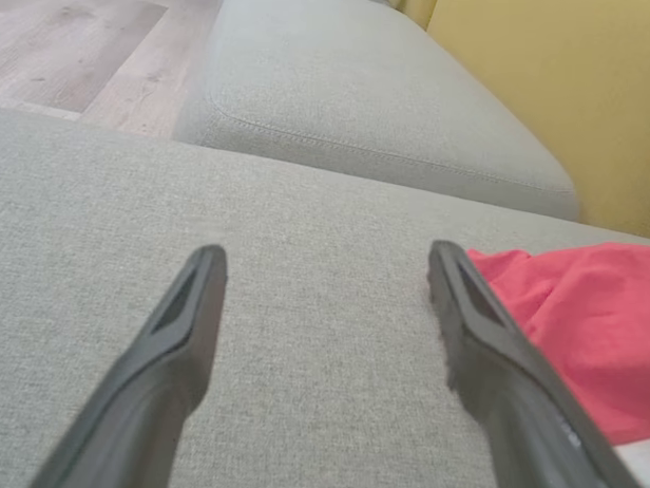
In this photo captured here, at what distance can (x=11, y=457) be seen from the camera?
18.8 centimetres

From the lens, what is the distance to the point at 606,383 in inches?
9.67

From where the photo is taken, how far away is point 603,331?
258mm

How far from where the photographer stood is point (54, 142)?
0.380 metres

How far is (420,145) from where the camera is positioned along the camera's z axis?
652 mm

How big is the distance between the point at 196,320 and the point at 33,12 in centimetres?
202.1

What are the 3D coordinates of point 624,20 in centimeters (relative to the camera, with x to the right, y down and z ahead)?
(45.3, -33.8, 75.2)

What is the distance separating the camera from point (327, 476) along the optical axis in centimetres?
21.3

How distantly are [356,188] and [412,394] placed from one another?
0.741 ft

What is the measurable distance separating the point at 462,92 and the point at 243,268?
696 mm

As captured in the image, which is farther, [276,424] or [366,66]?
[366,66]

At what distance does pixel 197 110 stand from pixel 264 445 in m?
0.505

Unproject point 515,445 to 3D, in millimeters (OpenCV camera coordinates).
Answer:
(26, 27, 70)

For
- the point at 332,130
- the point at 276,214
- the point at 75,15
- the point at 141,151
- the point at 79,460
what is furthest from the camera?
the point at 75,15

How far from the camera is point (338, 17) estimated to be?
108.8cm

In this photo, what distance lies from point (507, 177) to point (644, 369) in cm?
46.8

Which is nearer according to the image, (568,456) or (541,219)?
(568,456)

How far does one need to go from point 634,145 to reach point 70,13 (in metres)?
1.834

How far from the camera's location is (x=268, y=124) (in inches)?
23.72

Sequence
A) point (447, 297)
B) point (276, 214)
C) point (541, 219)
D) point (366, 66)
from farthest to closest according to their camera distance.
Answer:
point (366, 66) → point (541, 219) → point (276, 214) → point (447, 297)

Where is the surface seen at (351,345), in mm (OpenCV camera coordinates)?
(14, 53, 271)

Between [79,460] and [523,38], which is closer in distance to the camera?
[79,460]

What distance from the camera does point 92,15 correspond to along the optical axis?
1816mm
